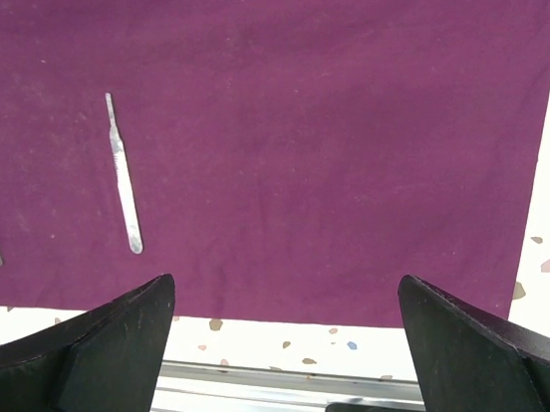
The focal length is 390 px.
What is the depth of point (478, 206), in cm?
25.9
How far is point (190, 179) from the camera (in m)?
0.29
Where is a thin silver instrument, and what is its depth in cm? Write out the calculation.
Pixel: (126, 191)
Opposite edges: (106, 94), (137, 253)
Apparent size = sqrt((137 - 106)^2 + (253 - 94)^2) = 162 px
True size: about 12.5 cm
Distance = focal length * true size / apparent size = 390 * 12.5 / 162 = 30.1 cm
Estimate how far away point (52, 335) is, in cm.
8.7
